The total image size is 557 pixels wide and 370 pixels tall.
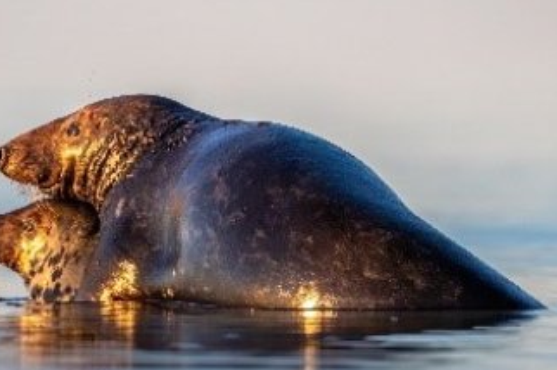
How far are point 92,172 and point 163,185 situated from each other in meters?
1.53

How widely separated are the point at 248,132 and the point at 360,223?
5.89 ft

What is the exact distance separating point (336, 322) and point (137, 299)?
2.62 m

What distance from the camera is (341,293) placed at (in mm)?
17195

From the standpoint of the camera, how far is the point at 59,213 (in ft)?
67.5

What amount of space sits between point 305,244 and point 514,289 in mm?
1275

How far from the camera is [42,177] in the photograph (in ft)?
68.8

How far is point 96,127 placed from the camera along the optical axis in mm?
20618

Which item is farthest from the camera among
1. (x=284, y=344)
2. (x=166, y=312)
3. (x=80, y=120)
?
(x=80, y=120)

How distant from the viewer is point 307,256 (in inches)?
687

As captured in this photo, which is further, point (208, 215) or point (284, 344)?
point (208, 215)

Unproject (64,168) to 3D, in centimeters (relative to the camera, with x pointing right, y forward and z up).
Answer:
(-151, 2078, 12)

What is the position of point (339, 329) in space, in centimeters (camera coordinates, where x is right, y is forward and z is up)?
(33, 1577, -77)

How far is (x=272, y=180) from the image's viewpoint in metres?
18.1

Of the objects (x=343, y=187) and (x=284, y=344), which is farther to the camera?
(x=343, y=187)

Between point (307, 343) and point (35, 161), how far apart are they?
6480 mm

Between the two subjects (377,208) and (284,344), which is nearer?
(284,344)

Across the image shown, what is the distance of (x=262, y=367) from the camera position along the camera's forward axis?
13.6m

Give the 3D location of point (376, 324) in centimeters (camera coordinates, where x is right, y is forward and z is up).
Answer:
(53, 1600, -76)

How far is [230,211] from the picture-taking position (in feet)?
59.1

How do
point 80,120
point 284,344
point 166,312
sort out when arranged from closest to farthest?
point 284,344, point 166,312, point 80,120

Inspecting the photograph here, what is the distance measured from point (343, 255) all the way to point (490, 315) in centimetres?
106

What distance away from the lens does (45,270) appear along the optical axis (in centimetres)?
2021
